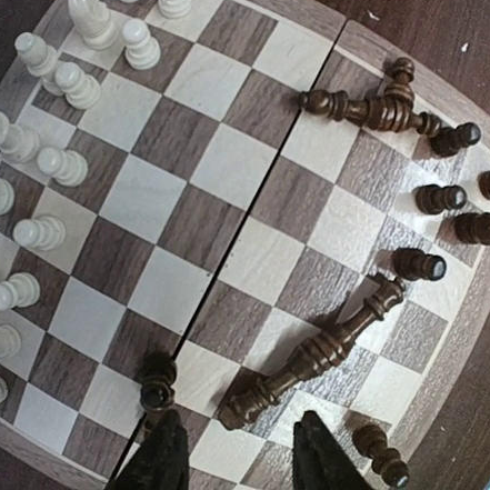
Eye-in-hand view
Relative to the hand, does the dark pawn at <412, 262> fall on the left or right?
right

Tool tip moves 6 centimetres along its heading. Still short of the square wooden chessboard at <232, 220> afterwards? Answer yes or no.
yes

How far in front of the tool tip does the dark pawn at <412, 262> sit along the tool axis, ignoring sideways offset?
7 centimetres

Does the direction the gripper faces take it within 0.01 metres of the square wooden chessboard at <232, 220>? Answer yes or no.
no

